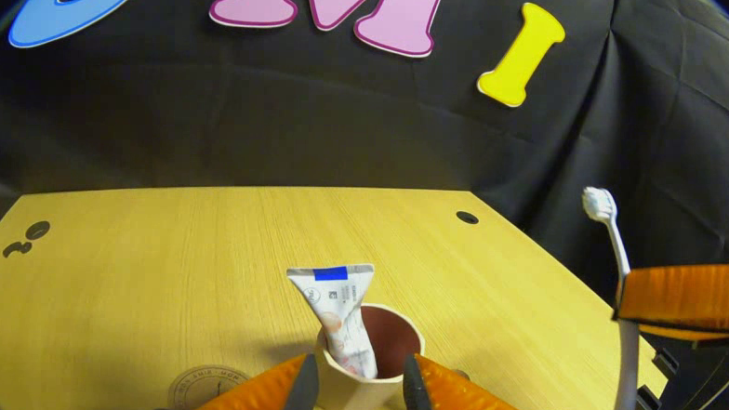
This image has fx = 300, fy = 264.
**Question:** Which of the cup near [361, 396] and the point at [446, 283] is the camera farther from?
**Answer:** The point at [446, 283]

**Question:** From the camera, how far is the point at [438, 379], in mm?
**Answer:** 105 mm

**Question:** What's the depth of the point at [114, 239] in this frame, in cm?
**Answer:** 30.3 cm

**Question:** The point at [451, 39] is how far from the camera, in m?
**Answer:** 0.432 m

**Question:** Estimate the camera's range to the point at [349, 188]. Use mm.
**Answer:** 589 mm

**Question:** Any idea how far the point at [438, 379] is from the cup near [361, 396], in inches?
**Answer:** 3.6 in

